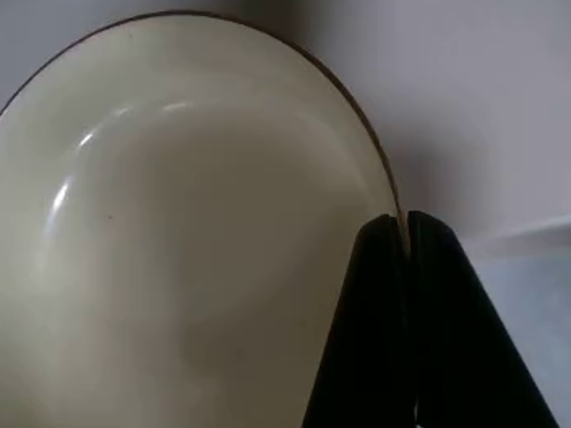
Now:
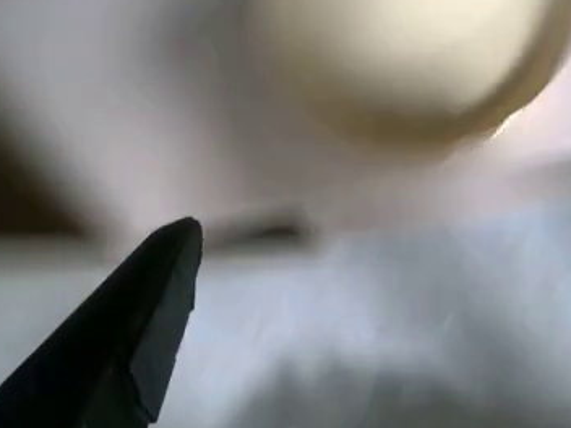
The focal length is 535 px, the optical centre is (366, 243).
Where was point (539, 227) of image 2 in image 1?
[504, 284]
